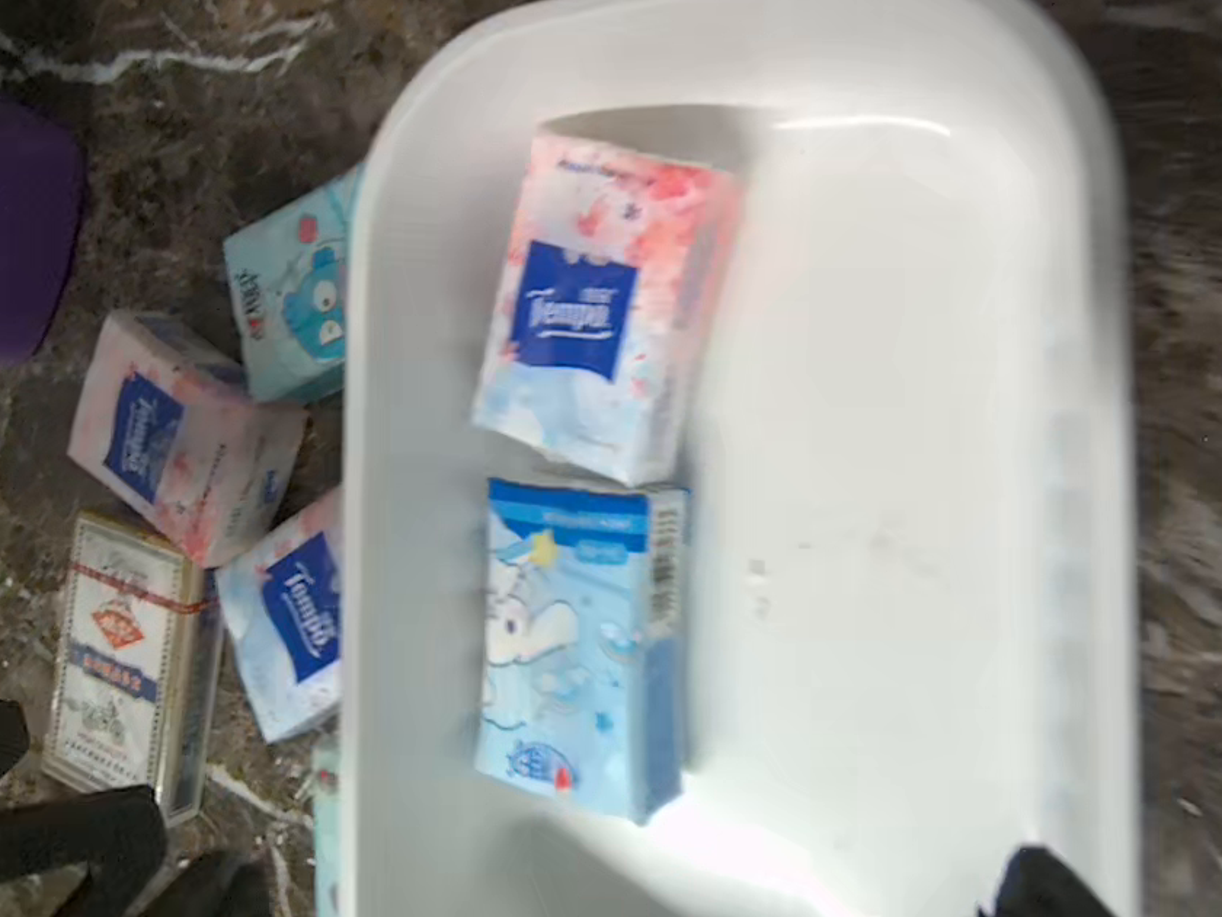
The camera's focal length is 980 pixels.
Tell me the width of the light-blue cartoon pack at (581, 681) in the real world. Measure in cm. Just about 4.9 centimeters.
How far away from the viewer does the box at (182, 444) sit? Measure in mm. It's 306 millimeters away.
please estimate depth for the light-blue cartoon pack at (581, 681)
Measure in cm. Approximately 23.7 centimeters.
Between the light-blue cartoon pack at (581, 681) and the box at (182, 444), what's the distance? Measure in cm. 15.1 centimeters
